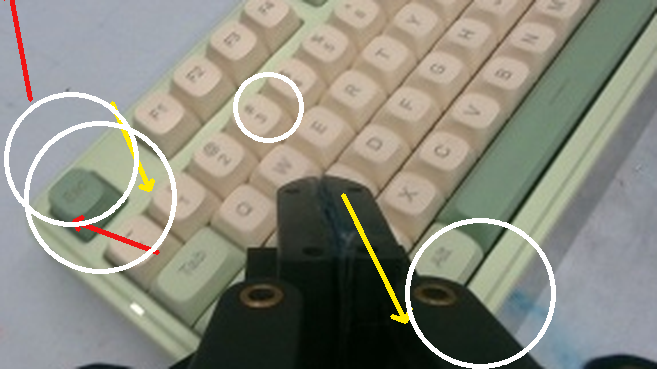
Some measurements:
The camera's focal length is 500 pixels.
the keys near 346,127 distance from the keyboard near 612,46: 9 cm.
